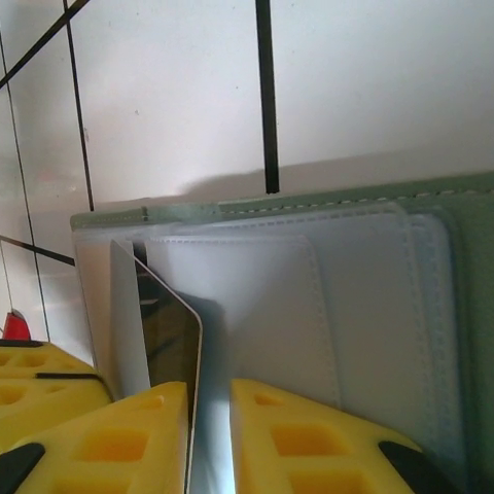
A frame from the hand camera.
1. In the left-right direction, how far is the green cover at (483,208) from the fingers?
right 0.037 m
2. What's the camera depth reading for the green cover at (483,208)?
0.056 m
